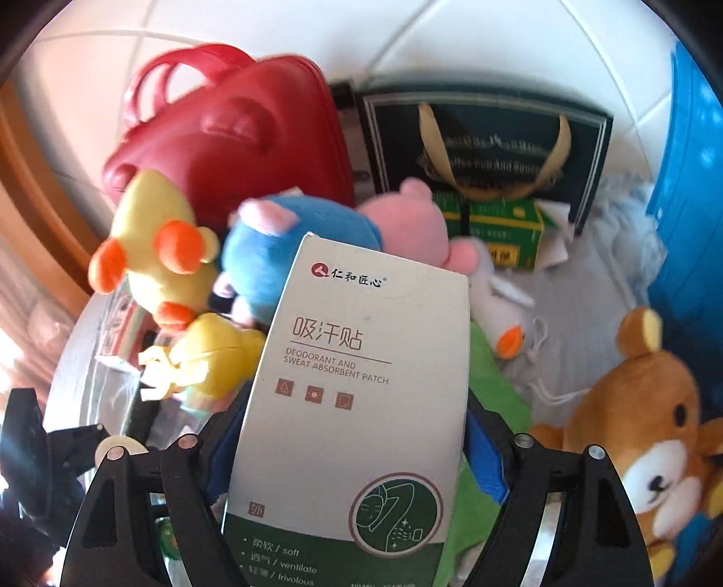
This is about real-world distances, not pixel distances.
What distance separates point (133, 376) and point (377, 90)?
0.457 m

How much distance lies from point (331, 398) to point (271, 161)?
214mm

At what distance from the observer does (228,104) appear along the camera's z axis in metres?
0.168

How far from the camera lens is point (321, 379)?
3.14 inches

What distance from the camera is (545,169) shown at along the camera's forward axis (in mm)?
206

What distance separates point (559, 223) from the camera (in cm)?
24.4

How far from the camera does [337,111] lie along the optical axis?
262 millimetres

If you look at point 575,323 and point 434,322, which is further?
point 575,323

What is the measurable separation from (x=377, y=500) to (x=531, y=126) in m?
0.302

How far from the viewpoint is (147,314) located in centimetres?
31.7

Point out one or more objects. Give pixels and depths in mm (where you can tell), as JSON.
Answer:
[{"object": "dark gift bag", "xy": [488, 154], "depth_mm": 226}, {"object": "brown bear", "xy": [642, 434]}, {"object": "white goose", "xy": [502, 312], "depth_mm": 196}]

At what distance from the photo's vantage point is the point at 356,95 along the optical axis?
21.5 centimetres

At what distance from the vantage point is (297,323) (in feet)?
0.279

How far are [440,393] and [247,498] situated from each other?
0.228 ft

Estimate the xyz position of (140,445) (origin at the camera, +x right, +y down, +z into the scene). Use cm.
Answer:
(-20.5, 13.1, 18.3)

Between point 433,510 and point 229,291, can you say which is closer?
point 433,510

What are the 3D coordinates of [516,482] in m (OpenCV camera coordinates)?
(0.043, 0.047, 0.054)

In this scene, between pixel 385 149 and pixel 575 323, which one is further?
pixel 385 149
